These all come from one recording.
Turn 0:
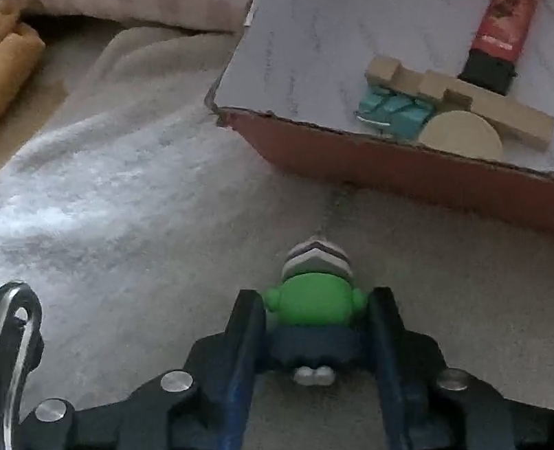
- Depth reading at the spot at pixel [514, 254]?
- 12.4 cm
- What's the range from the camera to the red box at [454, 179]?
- 11.3 cm
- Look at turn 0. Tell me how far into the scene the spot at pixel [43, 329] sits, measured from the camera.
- 15.0 cm
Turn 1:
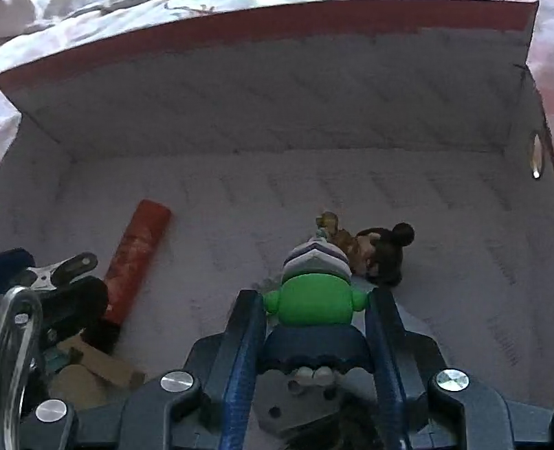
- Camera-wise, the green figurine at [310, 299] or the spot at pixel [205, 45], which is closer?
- the green figurine at [310, 299]
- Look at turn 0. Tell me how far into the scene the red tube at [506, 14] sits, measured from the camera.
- 13.7 cm
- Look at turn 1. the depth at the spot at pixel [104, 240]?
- 23.1 cm
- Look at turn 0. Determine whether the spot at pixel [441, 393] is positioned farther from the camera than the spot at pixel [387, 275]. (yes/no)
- no
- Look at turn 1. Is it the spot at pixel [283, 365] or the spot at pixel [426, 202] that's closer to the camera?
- the spot at pixel [283, 365]
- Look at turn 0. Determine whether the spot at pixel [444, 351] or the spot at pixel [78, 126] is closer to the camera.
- the spot at pixel [444, 351]
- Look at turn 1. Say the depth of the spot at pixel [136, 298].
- 20.7 cm
